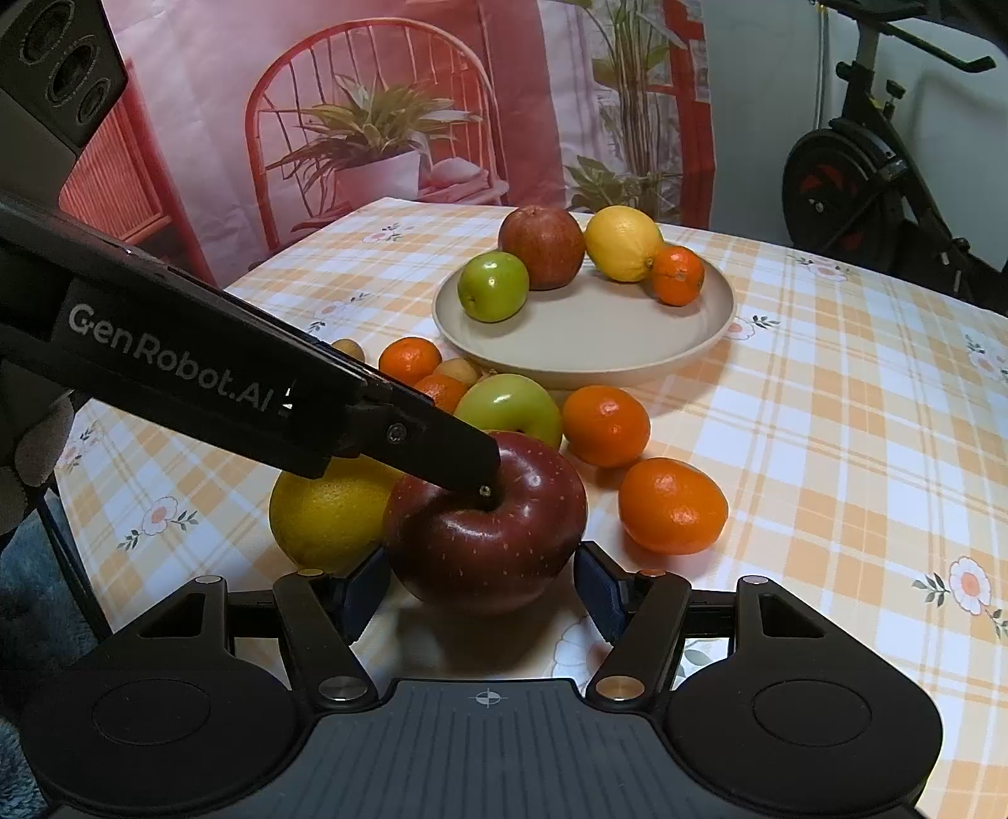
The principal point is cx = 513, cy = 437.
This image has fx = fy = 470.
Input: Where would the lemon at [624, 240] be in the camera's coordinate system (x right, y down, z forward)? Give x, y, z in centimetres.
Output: (9.7, -13.7, 29.1)
